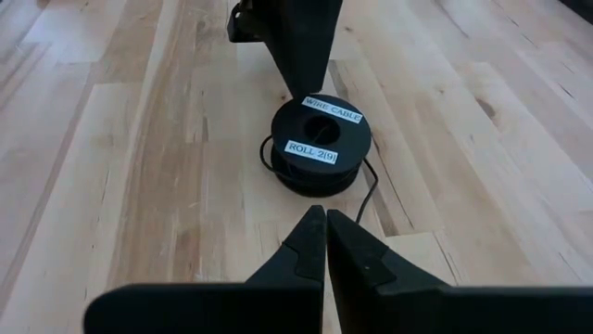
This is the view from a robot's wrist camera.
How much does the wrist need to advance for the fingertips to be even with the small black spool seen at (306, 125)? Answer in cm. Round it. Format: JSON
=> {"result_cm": 11}
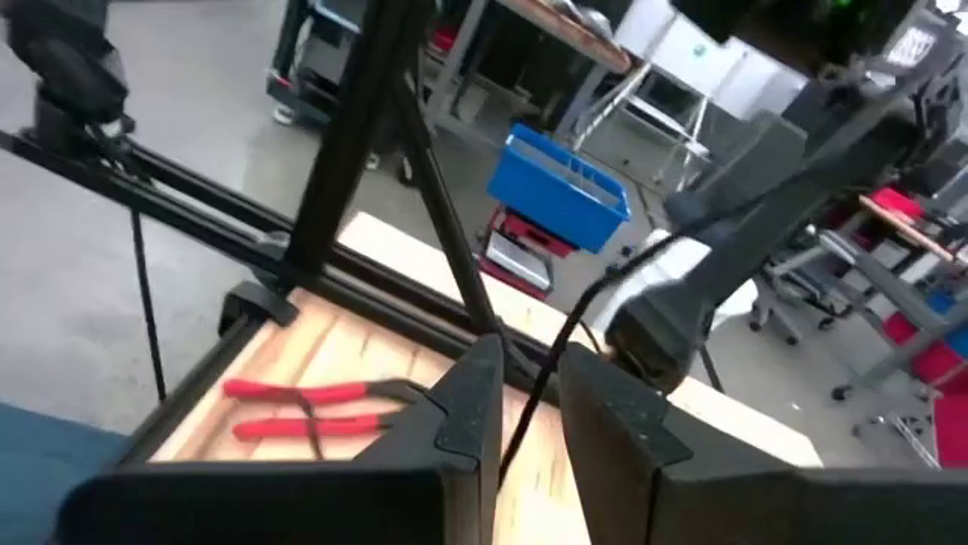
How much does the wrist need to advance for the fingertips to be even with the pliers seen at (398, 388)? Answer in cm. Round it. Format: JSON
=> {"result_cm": 28}
